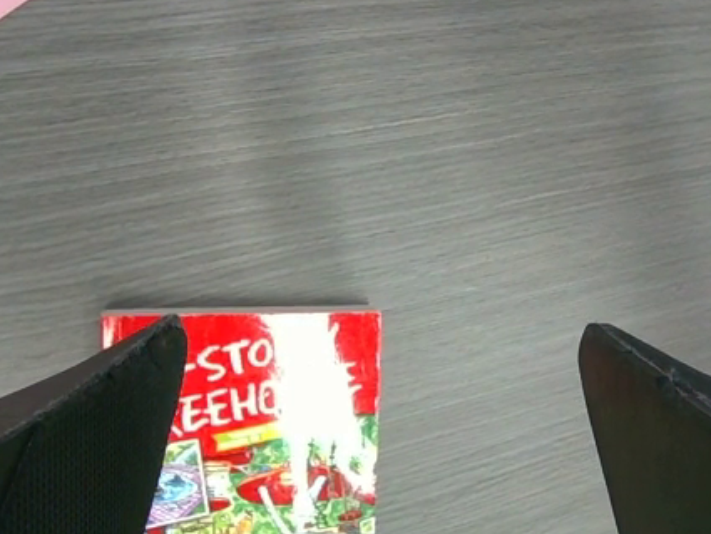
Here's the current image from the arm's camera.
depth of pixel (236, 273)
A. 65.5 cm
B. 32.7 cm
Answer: B. 32.7 cm
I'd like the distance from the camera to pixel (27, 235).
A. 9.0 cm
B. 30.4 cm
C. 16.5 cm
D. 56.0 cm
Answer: B. 30.4 cm
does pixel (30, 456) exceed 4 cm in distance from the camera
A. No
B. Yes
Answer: B. Yes
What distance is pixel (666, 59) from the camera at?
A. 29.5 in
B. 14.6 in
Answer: B. 14.6 in
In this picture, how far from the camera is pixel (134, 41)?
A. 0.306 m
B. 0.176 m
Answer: A. 0.306 m
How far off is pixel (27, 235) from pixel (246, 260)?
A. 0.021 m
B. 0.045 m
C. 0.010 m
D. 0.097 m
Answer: D. 0.097 m
